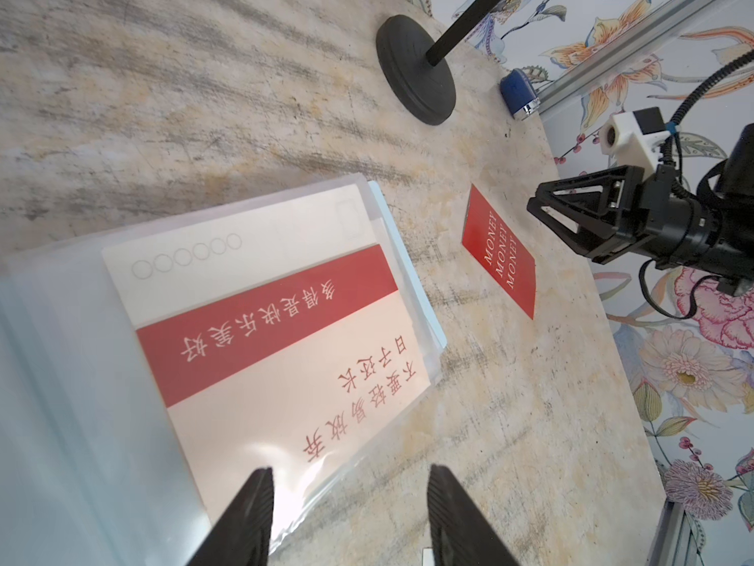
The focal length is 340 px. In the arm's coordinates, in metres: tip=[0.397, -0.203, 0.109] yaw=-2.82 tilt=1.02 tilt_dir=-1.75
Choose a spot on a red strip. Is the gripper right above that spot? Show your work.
Red strip: at (359, 275)
Going straight down, the gripper lands at: (229, 466)
Offset right in the picture: about 0.052 m
Offset up in the picture: about 0.096 m
Picture right, in the arm's axes = (cos(yaw), sin(yaw)) = (cos(-2.82), sin(-2.82)) = (-0.949, -0.316)
Picture up, in the arm's axes = (-sin(yaw), cos(yaw)) = (0.316, -0.949)
Move = offset right * picture right + offset up * picture up = 0.052 * (-0.949, -0.316) + 0.096 * (0.316, -0.949) = (-0.019, -0.108) m
Target = tip + move = (0.397, -0.203) + (-0.019, -0.108) = (0.378, -0.311) m
Length of the move = sqrt((-0.019)^2 + (-0.108)^2) = 0.110 m
Lined up (within 0.02 m)? 0.110 >= 0.02, so no
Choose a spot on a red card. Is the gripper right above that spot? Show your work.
Red card: at (492, 243)
Going straight down, the gripper lands at: (229, 466)
Offset right in the picture: about 0.272 m
Offset up in the picture: about 0.205 m
Picture right, in the arm's axes = (cos(yaw), sin(yaw)) = (cos(-2.82), sin(-2.82)) = (-0.949, -0.316)
Picture up, in the arm's axes = (-sin(yaw), cos(yaw)) = (0.316, -0.949)
Move = offset right * picture right + offset up * picture up = 0.272 * (-0.949, -0.316) + 0.205 * (0.316, -0.949) = (-0.193, -0.280) m
Target = tip + move = (0.397, -0.203) + (-0.193, -0.280) = (0.204, -0.483) m
Length of the move = sqrt((-0.193)^2 + (-0.280)^2) = 0.340 m
Lined up (within 0.02 m)? 0.340 >= 0.02, so no
